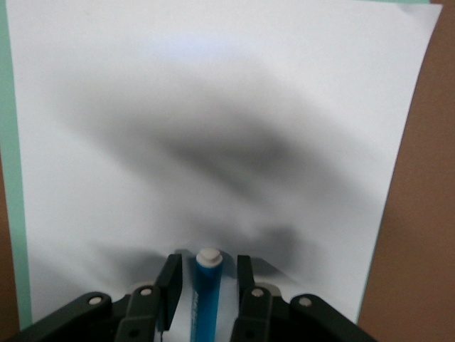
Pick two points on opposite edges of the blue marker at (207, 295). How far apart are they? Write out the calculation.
Real span ≈ 1.5 cm
Edges: (193, 294), (218, 296)
Span in pixels = √((218 − 193)² + (296 − 294)²) = 25 px
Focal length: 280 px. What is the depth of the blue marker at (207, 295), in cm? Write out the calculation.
Distance = focal length × real span / span in pixels = 280 × 1.5 / 25 = 16.8 cm
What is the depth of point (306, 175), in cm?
15.2
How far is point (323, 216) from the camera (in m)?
0.157
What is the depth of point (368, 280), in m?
0.166
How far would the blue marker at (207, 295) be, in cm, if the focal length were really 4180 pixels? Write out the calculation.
Distance = focal length × real span / span in pixels = 4180 × 1.5 / 25 = 250.8 cm
